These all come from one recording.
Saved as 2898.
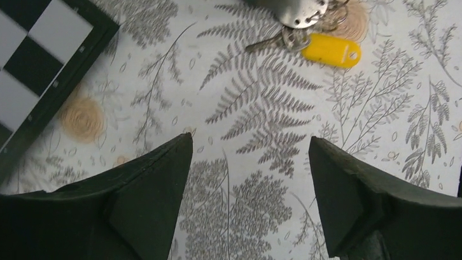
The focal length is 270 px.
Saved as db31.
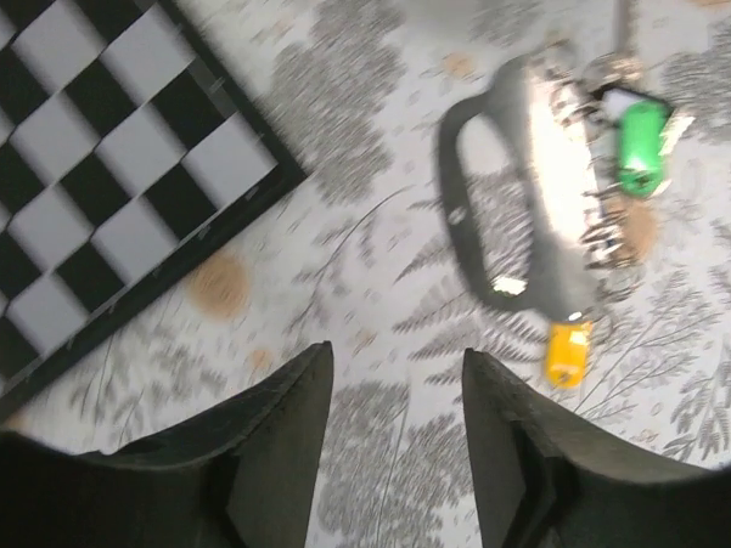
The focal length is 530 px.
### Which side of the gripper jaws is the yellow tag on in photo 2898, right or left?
right

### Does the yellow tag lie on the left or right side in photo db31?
right

